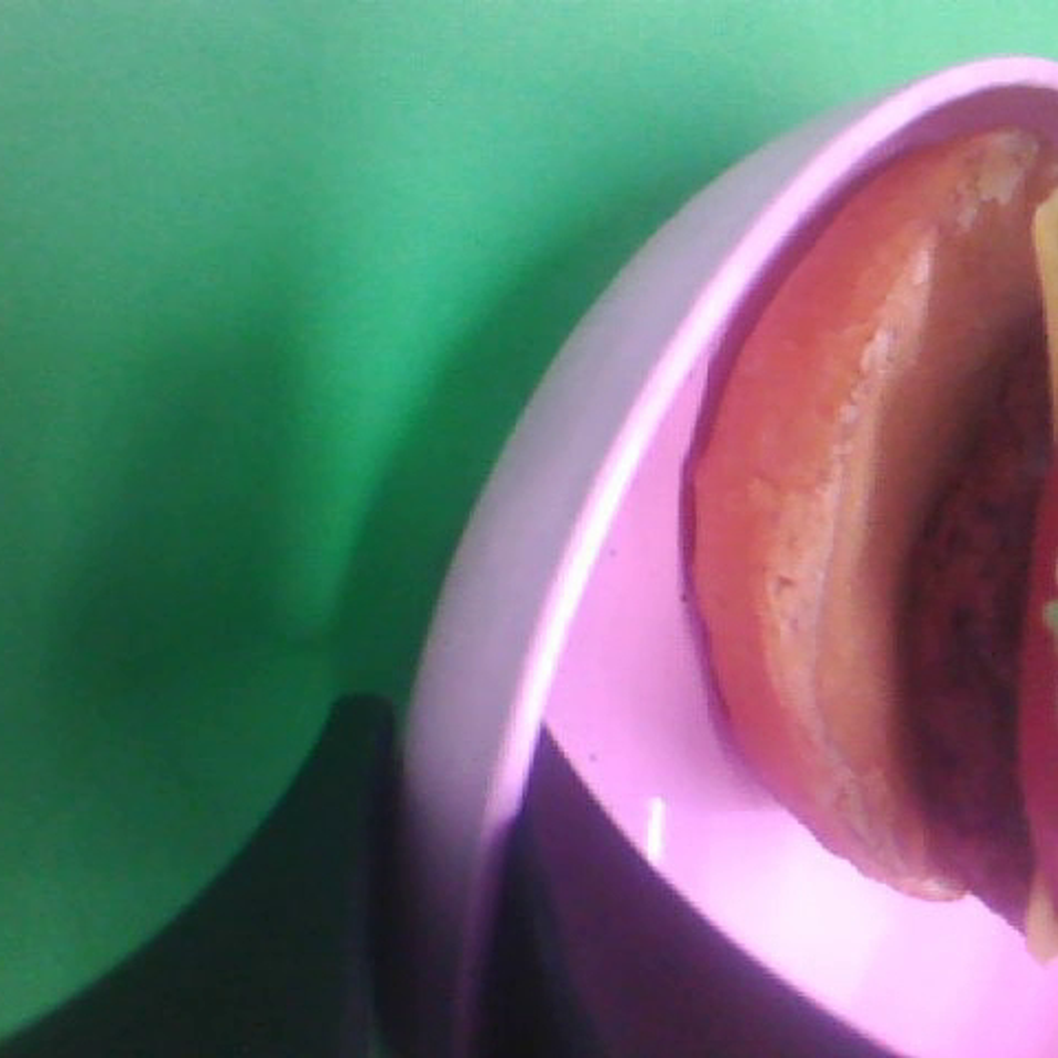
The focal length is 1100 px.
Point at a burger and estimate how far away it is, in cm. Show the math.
Location: (869, 596)
Edges: (911, 150), (911, 893)
Size in the image = 893 - 150 = 743 px
Physical size ~ 8.6 cm
Distance from the camera = focal length * physical size / size in the image = 1100 * 8.6 / 743 = 12.7 cm
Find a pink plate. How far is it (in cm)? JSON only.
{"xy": [585, 660], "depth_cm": 12.7}
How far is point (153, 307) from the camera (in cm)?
11.6
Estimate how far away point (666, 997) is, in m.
0.07
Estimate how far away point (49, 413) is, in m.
0.11
